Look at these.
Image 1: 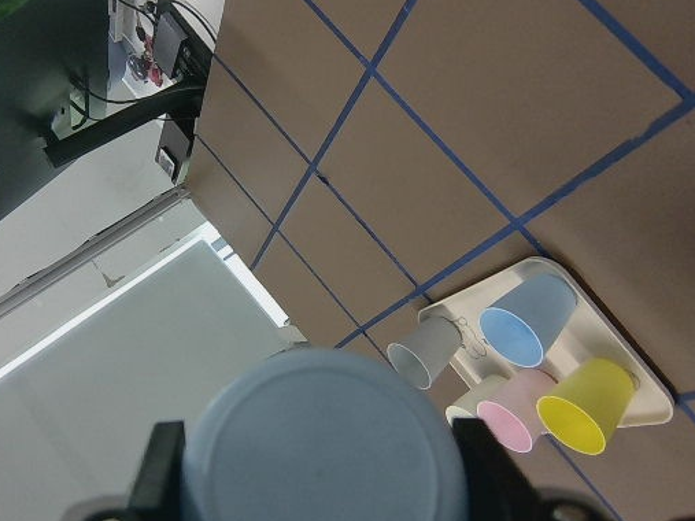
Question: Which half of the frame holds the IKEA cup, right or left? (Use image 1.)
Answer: right

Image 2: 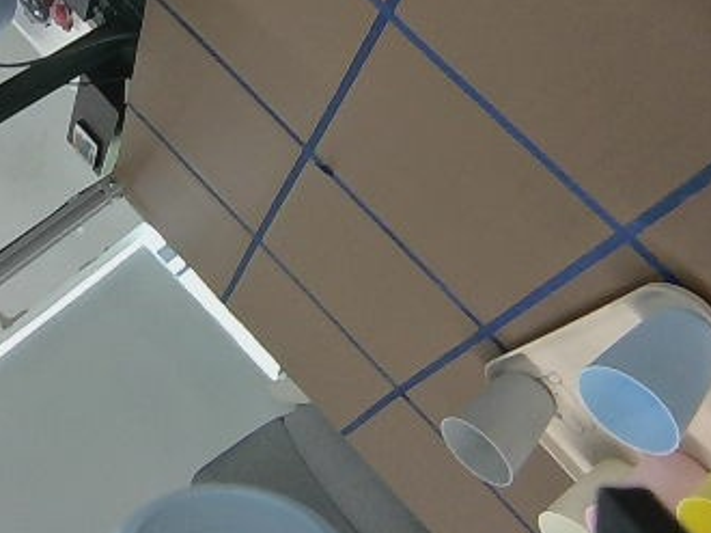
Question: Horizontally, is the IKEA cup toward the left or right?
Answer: right

